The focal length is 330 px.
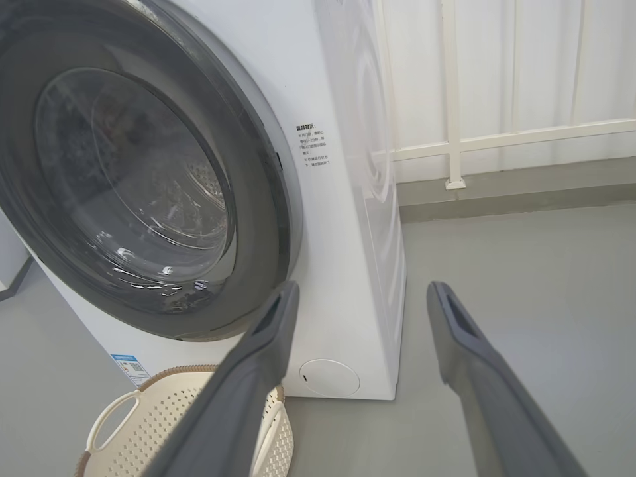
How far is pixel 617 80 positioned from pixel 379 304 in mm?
1091

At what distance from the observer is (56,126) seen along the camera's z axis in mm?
462

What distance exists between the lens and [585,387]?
48.7 cm

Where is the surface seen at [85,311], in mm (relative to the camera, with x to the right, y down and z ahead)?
(-429, 135, 638)

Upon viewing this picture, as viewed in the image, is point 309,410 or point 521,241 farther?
point 521,241

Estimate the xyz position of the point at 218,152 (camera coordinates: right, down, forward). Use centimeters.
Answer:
(-10.4, -9.1, 35.7)

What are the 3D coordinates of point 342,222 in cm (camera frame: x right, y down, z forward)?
(3.1, -2.0, 39.3)

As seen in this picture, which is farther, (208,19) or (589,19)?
(589,19)

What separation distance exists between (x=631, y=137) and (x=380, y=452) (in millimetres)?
1296

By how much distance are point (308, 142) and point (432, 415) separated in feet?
1.59

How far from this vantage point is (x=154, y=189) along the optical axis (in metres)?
0.49

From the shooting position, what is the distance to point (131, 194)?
0.52 metres

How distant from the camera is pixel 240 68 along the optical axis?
1.093ft

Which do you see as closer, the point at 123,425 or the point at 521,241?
the point at 123,425

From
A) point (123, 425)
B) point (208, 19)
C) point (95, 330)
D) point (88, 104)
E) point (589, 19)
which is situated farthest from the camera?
point (589, 19)

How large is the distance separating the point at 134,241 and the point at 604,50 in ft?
4.31

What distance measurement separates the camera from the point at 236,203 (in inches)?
15.13

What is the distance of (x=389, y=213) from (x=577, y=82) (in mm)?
858

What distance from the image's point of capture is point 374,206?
18.60 inches

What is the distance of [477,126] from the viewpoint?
104.3 centimetres

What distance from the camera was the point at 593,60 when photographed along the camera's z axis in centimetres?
86.9

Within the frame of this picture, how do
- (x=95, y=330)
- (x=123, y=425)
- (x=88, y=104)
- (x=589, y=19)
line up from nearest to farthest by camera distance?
(x=88, y=104)
(x=123, y=425)
(x=95, y=330)
(x=589, y=19)

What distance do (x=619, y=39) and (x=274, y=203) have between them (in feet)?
3.86
